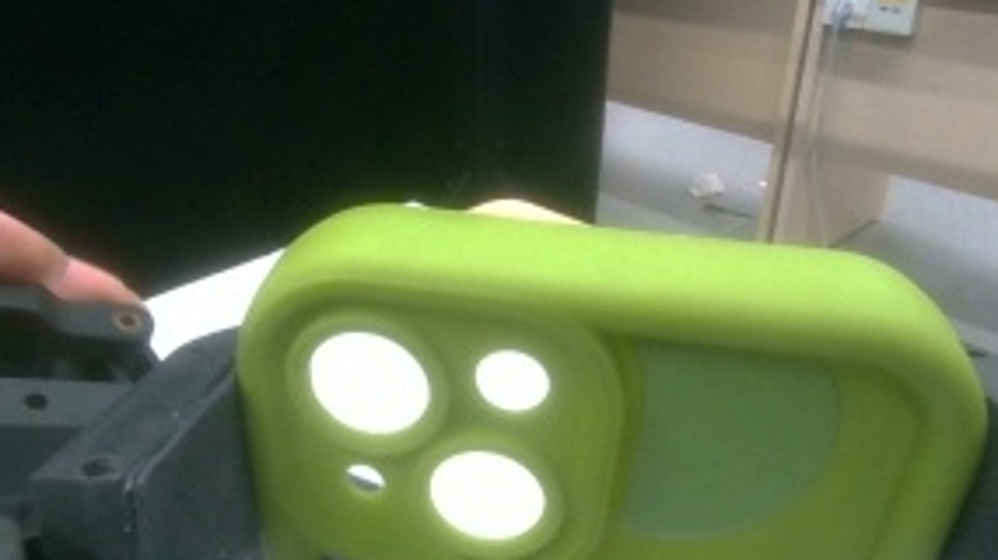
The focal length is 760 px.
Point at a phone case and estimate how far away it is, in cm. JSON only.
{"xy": [618, 439], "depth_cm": 7.7}
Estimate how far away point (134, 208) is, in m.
1.022
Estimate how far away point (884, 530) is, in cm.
8.0
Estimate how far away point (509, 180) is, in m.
1.621
